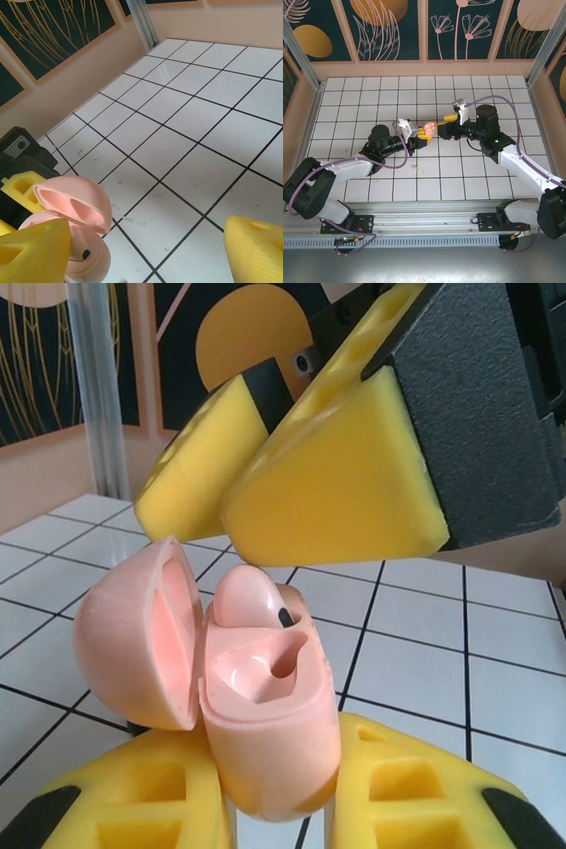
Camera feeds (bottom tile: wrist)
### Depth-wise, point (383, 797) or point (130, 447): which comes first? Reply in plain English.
It's point (383, 797).

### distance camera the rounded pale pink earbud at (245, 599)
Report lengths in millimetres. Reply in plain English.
It's roughly 83 millimeters from the lens.

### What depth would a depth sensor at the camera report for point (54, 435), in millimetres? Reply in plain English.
Approximately 683 millimeters.

